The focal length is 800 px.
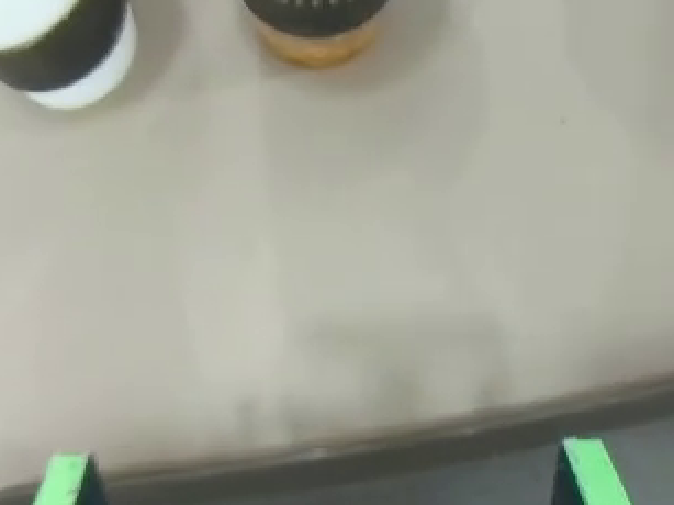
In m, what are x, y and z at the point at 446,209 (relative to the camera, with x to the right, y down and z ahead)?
(0.047, -0.018, 0.343)

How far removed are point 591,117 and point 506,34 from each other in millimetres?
55

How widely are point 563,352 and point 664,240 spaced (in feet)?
0.209

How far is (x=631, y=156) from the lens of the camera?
1.067ft

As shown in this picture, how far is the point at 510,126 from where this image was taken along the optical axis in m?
0.341

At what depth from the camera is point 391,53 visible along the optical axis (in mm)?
358

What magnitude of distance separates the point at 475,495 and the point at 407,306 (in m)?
0.085

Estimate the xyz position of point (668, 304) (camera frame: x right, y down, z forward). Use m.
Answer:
(0.137, 0.022, 0.312)

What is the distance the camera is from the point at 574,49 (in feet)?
1.110

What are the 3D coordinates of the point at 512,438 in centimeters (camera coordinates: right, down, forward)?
(7.1, 7.6, 31.6)

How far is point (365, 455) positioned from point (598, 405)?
0.097 metres

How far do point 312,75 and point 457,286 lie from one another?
4.49 inches

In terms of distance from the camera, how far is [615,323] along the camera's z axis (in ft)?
1.040

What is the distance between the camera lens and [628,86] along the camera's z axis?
329mm

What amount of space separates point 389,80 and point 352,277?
9.1 cm

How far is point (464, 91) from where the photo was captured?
0.349m

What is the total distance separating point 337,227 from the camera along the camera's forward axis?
1.136ft

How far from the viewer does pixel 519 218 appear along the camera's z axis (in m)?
0.335
